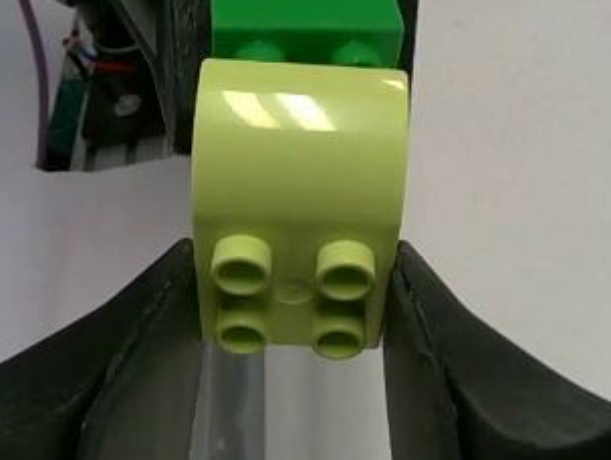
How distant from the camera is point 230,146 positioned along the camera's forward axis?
11.5 centimetres

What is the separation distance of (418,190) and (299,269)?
328 millimetres

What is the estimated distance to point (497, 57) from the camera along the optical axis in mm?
483

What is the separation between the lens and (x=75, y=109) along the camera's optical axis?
1.815ft

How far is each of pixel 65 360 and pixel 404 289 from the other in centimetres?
5.0

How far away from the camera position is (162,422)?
10.5 centimetres

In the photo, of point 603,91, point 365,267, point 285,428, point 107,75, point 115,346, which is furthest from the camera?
point 107,75

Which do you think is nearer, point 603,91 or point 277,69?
point 277,69

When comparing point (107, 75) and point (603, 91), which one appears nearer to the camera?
point (603, 91)

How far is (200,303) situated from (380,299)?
0.029 meters

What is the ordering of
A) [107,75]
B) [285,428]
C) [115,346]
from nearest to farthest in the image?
[115,346] < [285,428] < [107,75]

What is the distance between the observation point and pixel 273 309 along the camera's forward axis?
13.0 centimetres

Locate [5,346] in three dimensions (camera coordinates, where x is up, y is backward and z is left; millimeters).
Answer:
(-66, -463, 172)

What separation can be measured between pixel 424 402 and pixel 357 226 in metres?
0.038

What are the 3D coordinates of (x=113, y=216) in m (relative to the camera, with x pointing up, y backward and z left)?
(0.009, -0.495, 0.119)

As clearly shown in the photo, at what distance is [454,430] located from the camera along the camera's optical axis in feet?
0.230

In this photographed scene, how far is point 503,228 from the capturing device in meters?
0.415

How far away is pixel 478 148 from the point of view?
449mm

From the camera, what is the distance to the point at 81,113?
21.62 inches

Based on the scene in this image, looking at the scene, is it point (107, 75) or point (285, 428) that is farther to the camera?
point (107, 75)

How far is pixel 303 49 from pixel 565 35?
15.58 inches

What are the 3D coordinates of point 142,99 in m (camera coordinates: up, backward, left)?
(0.088, -0.532, 0.110)

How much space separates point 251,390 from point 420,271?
293mm
